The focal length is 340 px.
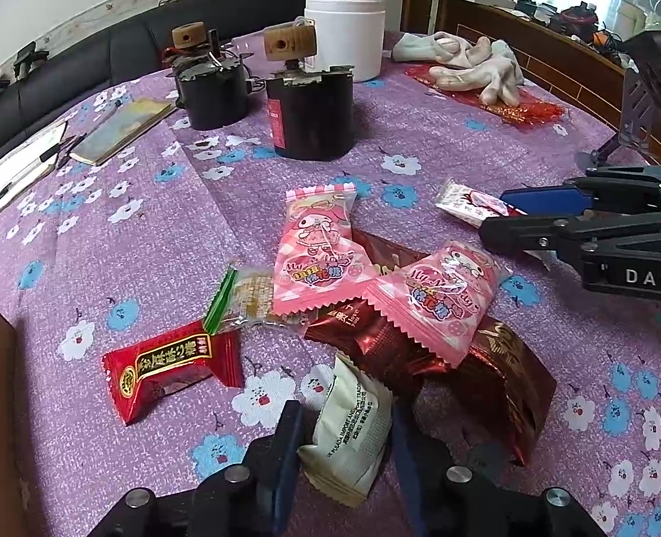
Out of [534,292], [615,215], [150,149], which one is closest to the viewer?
[615,215]

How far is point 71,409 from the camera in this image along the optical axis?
11.7 centimetres

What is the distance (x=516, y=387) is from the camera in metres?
0.101

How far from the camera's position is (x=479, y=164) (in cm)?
23.0

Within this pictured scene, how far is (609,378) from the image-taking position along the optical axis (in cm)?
12.5

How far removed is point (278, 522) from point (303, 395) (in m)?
0.066

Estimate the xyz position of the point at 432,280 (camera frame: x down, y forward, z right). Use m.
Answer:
(0.004, 0.119, 0.037)

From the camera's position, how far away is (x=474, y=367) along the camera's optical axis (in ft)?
0.349

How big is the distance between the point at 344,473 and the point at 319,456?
1.1 cm

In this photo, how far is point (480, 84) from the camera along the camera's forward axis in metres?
0.301

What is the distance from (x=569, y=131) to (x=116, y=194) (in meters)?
0.448

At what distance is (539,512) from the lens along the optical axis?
5.3 cm

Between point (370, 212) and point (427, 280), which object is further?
point (370, 212)

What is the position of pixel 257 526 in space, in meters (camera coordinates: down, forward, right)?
(0.058, 0.059, -0.018)

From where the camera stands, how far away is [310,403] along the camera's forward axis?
0.412ft

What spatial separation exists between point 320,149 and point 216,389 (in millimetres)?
160

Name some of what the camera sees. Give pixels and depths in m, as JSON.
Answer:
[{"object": "cream packet", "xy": [348, 431], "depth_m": 0.104}, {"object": "purple tablecloth", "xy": [143, 251], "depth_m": 0.175}]

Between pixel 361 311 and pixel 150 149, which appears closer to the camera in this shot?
pixel 361 311
